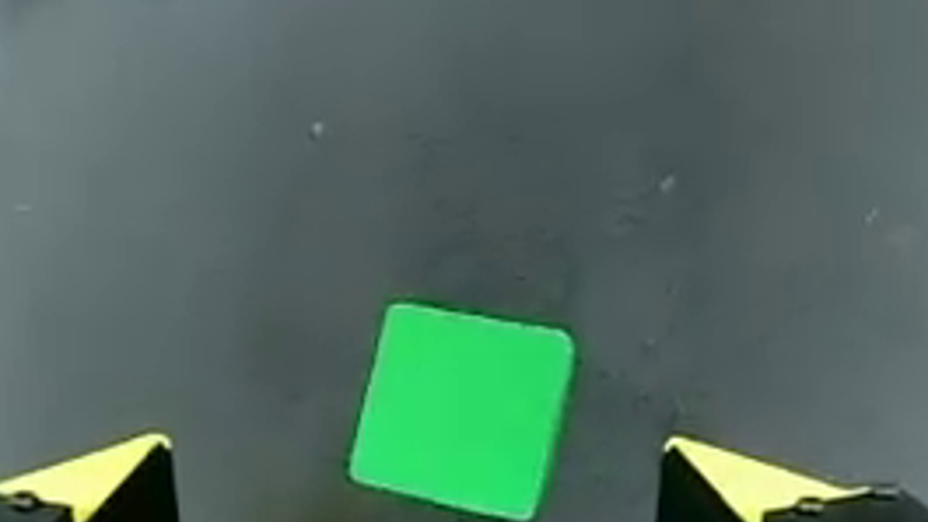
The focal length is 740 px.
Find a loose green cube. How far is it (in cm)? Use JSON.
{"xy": [464, 408], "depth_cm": 10.7}
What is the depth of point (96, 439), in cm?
15.2
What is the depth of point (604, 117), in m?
0.145
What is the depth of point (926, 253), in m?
0.119
